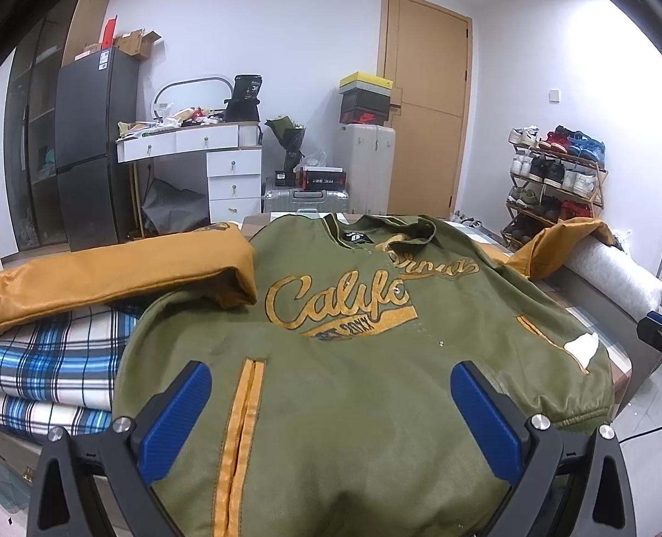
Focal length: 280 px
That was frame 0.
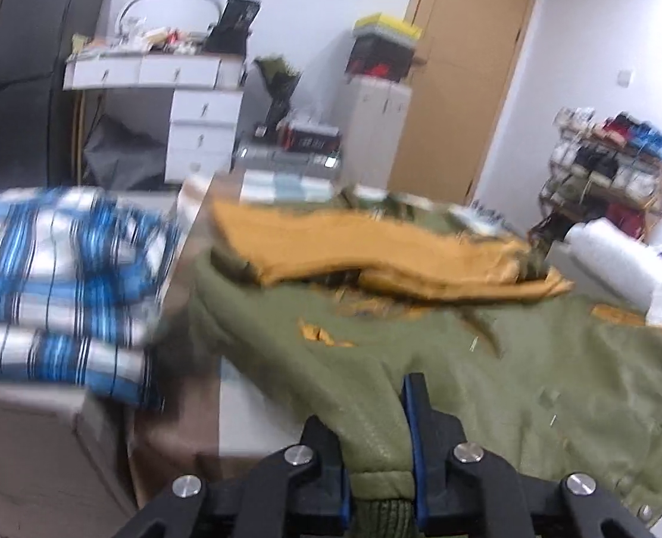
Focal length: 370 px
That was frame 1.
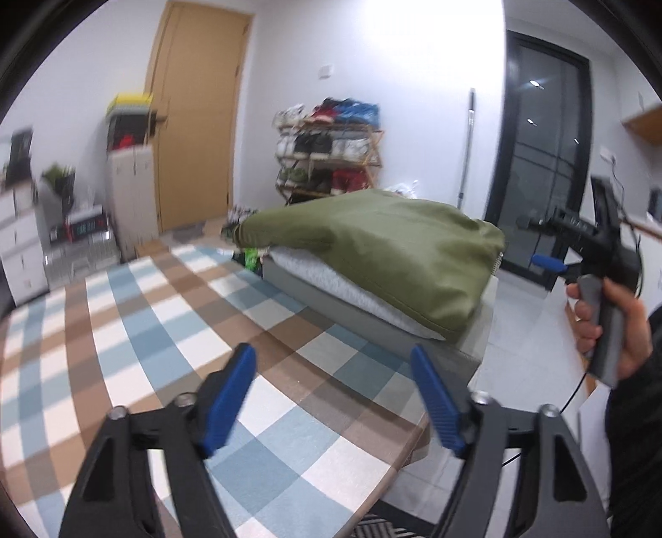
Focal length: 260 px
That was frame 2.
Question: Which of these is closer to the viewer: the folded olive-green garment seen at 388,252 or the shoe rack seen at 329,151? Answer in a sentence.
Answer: Between the folded olive-green garment seen at 388,252 and the shoe rack seen at 329,151, the one closer to the camera is the folded olive-green garment.

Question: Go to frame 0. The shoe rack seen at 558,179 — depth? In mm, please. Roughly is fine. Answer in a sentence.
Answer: The range from the camera to the shoe rack seen at 558,179 is 1125mm.

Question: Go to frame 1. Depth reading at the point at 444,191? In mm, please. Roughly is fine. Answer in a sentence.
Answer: Relative to the camera, the point at 444,191 sits at a depth of 2459mm.

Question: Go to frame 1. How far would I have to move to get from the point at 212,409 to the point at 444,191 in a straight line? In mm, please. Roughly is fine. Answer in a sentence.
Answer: The 3D distance between the point at 212,409 and the point at 444,191 comes to 2479mm.

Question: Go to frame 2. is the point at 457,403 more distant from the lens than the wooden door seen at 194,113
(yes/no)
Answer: no

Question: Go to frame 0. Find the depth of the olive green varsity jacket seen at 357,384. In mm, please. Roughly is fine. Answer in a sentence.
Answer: The olive green varsity jacket seen at 357,384 lies at roughly 181mm from the camera.

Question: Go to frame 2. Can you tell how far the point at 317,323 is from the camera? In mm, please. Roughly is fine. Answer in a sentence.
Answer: The point at 317,323 lies at roughly 372mm from the camera.

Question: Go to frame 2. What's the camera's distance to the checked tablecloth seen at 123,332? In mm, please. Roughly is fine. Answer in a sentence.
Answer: In camera coordinates, the checked tablecloth seen at 123,332 has a depth of 287mm.

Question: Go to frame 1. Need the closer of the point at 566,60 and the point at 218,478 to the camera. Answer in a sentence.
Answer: Comparing the point at 566,60 with the point at 218,478, the nearer to the camera is the point at 218,478.

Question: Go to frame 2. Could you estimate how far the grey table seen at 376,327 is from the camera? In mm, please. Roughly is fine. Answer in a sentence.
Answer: The distance between the camera and the grey table seen at 376,327 comes out to 334mm.

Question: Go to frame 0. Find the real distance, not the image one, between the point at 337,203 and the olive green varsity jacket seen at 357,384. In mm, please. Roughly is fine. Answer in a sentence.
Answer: The point at 337,203 and the olive green varsity jacket seen at 357,384 are 1382mm apart.

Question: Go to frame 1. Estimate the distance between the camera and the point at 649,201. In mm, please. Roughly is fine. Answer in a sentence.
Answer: In camera coordinates, the point at 649,201 has a depth of 1083mm.

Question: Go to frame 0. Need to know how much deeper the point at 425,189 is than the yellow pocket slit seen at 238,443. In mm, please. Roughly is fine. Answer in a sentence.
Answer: Measured from the camera, the point at 425,189 sits behind the yellow pocket slit seen at 238,443 by 2163mm.

